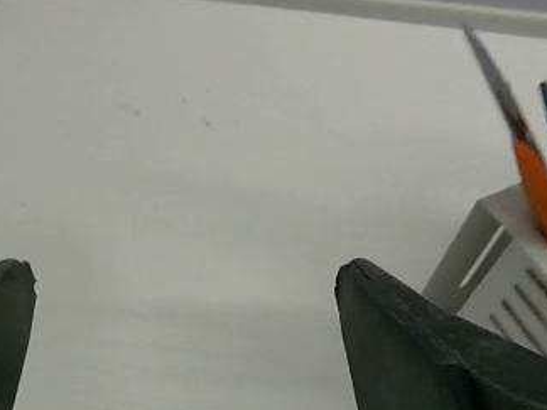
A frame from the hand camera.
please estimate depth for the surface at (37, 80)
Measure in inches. Roughly 18.0 in.
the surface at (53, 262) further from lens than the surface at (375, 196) No.
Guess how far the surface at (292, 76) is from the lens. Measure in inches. Roughly 19.4 in.
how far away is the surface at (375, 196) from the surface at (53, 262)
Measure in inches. Roughly 8.1 in.
